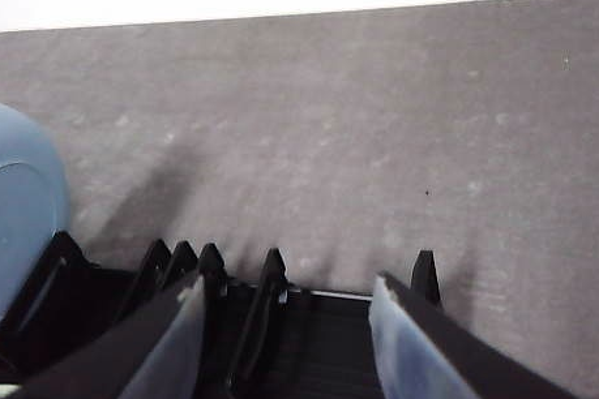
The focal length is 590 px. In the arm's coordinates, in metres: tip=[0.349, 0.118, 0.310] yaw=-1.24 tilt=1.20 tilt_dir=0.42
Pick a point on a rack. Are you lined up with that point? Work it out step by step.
Rack: pixel (313, 377)
Going straight down, the gripper lands: below the picture
Offset right in the picture ~ -0.042 m
Offset up in the picture ~ 0.131 m
Picture right, in the arm's axes = (cos(yaw), sin(yaw)) = (cos(-1.24), sin(-1.24)) = (0.325, -0.946)
Picture up, in the arm's axes = (-sin(yaw), cos(yaw)) = (0.946, 0.325)
Move = offset right * picture right + offset up * picture up = -0.042 * (0.325, -0.946) + 0.131 * (0.946, 0.325) = (0.110, 0.082) m
New position = tip + move = (0.349, 0.118) + (0.110, 0.082) = (0.459, 0.200) m
Distance to move = sqrt(0.110**2 + 0.082**2) = 0.137 m
Lined up (within 0.02 m)? 0.137 >= 0.02, so no
